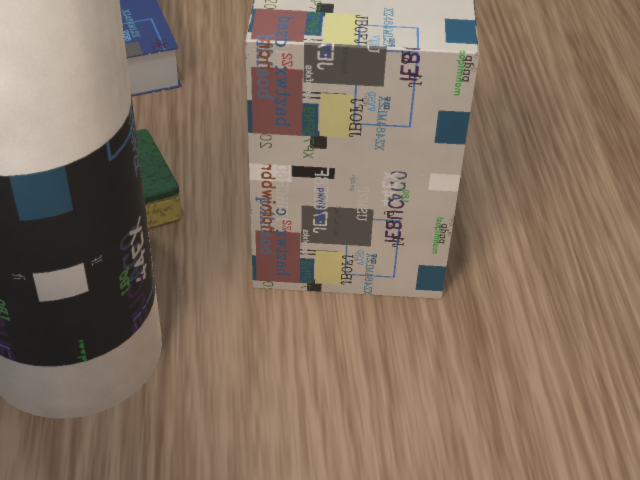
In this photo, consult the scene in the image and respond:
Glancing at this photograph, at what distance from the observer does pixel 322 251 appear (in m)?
0.550

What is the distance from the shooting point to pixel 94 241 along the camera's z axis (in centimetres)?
44.0

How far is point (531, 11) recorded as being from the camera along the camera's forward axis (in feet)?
2.544

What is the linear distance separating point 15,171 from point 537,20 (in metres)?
0.476

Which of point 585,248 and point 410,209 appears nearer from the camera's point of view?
point 410,209

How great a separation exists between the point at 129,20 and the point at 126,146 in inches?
11.43

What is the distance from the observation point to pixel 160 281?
0.575m

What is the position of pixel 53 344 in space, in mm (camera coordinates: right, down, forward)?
(-119, 46, 471)

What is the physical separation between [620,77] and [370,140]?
0.294 meters

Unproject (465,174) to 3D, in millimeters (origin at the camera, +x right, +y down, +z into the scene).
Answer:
(89, -40, 644)

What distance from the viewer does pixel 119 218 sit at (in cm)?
44.6

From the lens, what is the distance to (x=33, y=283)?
17.43 inches

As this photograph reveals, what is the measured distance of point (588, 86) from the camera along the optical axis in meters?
0.711

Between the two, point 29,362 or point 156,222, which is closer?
point 29,362

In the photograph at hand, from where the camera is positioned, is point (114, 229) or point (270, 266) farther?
point (270, 266)

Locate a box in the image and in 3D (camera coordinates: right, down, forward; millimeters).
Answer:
(357, 141), at (18, -46, 497)

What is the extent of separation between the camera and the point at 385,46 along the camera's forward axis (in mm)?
460

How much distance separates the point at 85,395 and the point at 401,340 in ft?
0.532
